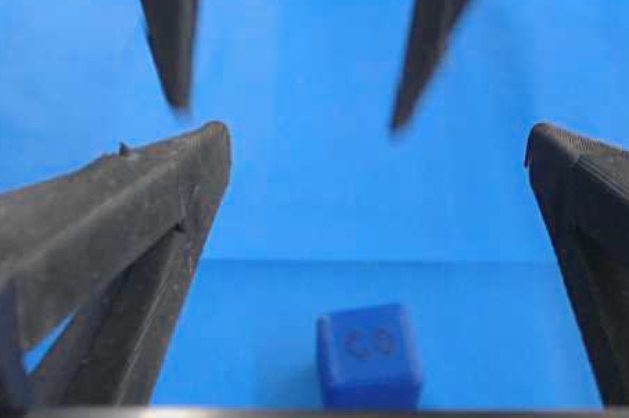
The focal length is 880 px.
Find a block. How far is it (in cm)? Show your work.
Pixel: (370, 355)
Endpoints: (317, 356), (416, 356)
Size in pixels = 416 - 317 = 99 px
Physical size ~ 3.9 cm
Distance from the camera = focal length * physical size / size in pixels = 880 * 3.9 / 99 = 34.7 cm
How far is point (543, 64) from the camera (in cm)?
55.6
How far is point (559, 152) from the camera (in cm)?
14.4
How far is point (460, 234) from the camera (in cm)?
46.2
